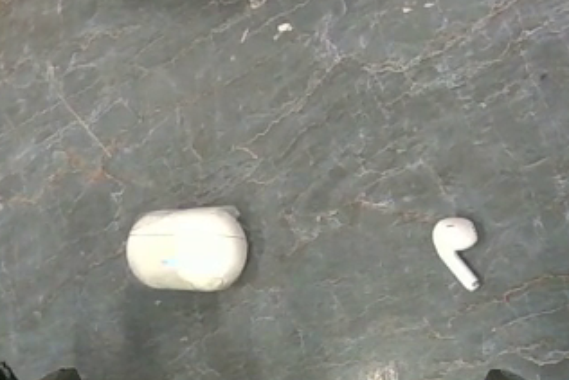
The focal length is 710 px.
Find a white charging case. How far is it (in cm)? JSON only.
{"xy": [182, 251], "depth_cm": 34.2}
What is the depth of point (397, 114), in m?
0.324
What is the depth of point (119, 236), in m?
0.391
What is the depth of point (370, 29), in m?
0.335
